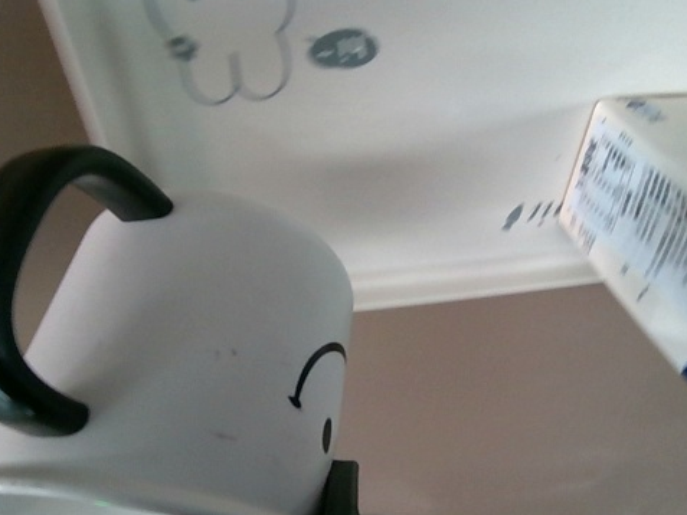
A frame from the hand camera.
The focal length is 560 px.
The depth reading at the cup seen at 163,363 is 12.2 cm.
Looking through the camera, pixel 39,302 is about 29.1 cm away.
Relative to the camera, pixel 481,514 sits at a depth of 54.3 cm.
